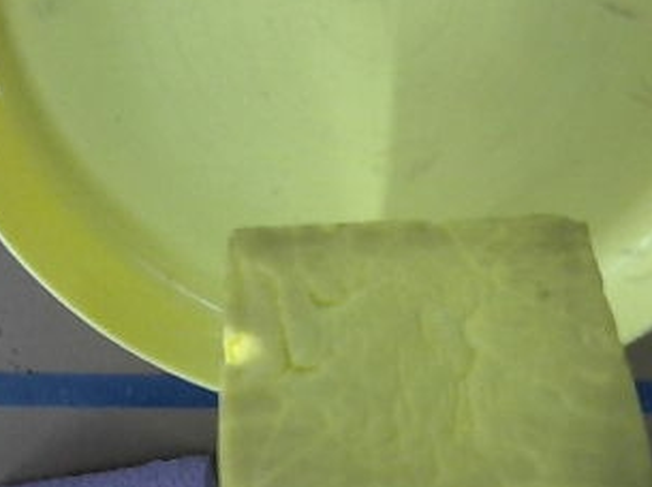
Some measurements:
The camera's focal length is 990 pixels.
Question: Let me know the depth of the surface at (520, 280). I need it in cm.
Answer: About 15.3 centimetres

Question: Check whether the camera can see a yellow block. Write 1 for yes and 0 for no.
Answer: 1

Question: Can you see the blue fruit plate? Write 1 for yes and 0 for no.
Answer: 0

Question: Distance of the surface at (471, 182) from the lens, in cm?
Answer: About 22.1 centimetres

